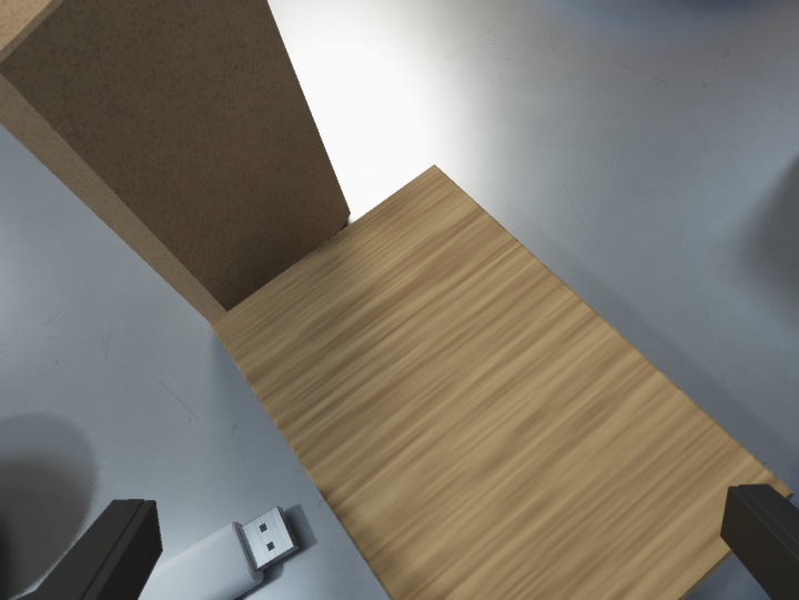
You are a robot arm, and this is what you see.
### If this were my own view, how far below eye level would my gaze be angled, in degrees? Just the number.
62

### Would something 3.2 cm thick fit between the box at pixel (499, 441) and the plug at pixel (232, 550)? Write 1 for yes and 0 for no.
0

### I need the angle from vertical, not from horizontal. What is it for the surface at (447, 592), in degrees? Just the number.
90

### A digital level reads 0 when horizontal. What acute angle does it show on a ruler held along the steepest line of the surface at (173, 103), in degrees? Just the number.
90

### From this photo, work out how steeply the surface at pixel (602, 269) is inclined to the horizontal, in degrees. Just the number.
0

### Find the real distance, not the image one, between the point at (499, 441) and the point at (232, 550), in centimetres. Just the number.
7.8

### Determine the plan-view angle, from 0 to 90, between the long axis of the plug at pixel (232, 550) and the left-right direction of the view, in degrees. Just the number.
29

